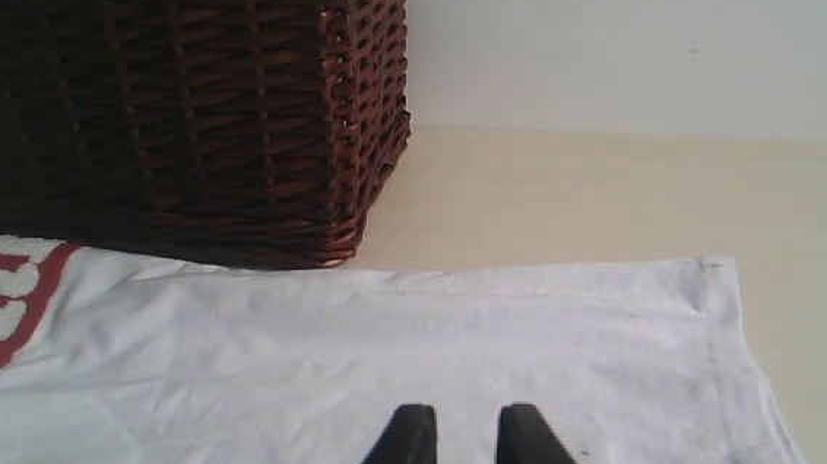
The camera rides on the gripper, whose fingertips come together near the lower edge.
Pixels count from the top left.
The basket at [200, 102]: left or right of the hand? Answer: Left, I think.
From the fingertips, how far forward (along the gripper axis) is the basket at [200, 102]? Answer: 32.3 cm in the pointing direction.
